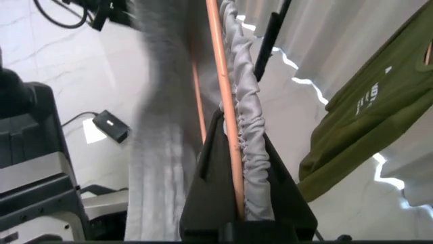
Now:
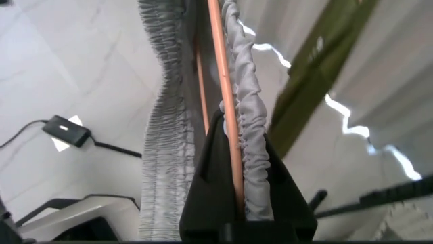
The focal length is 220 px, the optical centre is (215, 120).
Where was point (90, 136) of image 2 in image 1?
[129, 135]
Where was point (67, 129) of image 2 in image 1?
[112, 124]
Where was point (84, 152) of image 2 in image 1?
[122, 148]
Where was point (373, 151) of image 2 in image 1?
[406, 206]
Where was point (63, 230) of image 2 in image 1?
[98, 214]
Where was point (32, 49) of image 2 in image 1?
[97, 50]
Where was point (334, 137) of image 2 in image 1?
[364, 183]
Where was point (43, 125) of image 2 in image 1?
[93, 116]
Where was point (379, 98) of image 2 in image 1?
[421, 152]
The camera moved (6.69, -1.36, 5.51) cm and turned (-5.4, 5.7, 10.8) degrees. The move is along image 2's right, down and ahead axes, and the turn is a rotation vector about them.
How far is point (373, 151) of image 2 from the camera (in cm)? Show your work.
Match in image 1: (406, 206)
Lens distortion: small
Without the rotation = (406, 206) rotated by (5.4, -5.7, -10.8) degrees = (376, 146)
Disparity in y = 146 - 151 = -5 px, too small to triangulate
Depth by eye ≈ 122.7 cm
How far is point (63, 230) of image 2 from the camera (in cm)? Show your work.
Match in image 1: (98, 214)
Lens distortion: too large to triangulate
Depth by eye ≈ 69.0 cm
